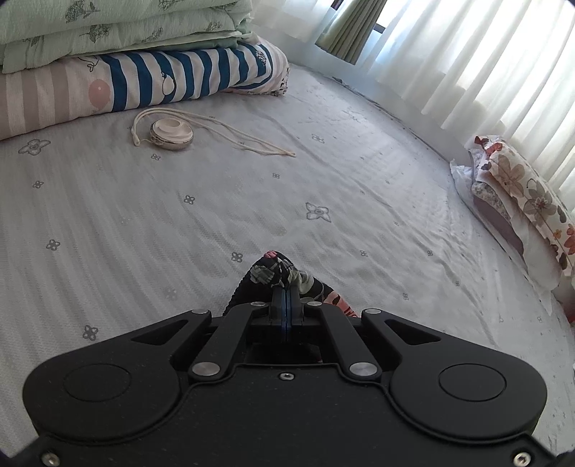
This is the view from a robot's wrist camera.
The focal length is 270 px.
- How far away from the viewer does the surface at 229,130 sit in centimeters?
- approximately 41.7 centimeters
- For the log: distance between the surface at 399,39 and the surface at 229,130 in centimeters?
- approximately 130.2 centimeters
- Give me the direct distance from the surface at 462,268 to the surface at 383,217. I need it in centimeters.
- approximately 23.1 centimeters
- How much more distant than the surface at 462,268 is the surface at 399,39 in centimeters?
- approximately 62.7 centimeters
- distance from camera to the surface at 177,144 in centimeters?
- approximately 31.9 centimeters
